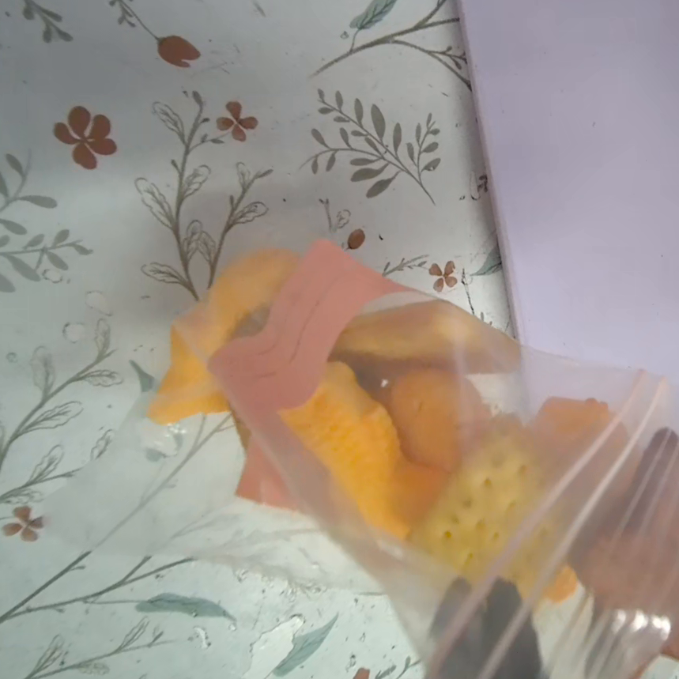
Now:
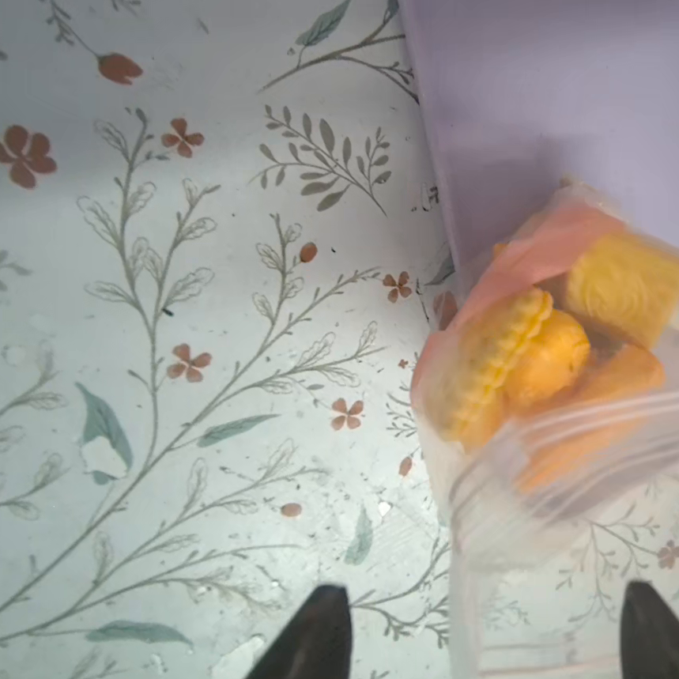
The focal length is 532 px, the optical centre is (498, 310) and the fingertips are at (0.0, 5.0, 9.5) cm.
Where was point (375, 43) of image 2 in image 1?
[428, 27]
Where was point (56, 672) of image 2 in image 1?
[108, 639]
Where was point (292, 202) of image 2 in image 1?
[342, 188]
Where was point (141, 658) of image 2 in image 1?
[187, 630]
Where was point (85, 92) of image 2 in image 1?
[145, 74]
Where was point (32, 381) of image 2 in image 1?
[90, 358]
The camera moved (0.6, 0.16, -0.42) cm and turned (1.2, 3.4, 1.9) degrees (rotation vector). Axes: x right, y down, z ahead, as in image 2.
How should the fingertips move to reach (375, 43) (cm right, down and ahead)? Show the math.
Same point in image 1: (428, 27)
Lens distortion: small, but non-square pixels can throw off triangulation
Depth by eye ≈ 20.6 cm
Right of the camera ≈ -4.7 cm
Down from the camera ≈ -9.7 cm
From the fingertips = (right, down, depth) - fingertips = (-4.7, -9.7, 20.6) - (0.0, 5.0, 9.5) = (-4.7, -14.7, 11.1) cm
Is that point where the fingertips would close? no
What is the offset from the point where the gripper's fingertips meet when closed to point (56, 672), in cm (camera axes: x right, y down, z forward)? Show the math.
Same point in image 1: (108, 639)
Lens distortion: small
With the camera's turn undone = (108, 639) rotated by (-1.2, -3.4, -1.9) degrees = (63, 685)
Shift in y = 685 - 672 = 13 px
Pixels from centre = 685 - 310 = 375 px
Depth = (focal length × move down - pixels from centre × move ahead) / shift = (532 × 0.16 - 375 × (-0.42)) / 13 = (85.12 - (-157.5)) / 13 = 242.62 / 13 = 18.7 cm
Right of the camera ≈ -15.5 cm
Down from the camera ≈ 12.0 cm
From the fingertips = (right, down, depth) - fingertips = (-15.5, 12.0, 18.7) - (0.0, 5.0, 9.5) = (-15.5, 7.0, 9.2) cm
Is that point where the fingertips would close? no
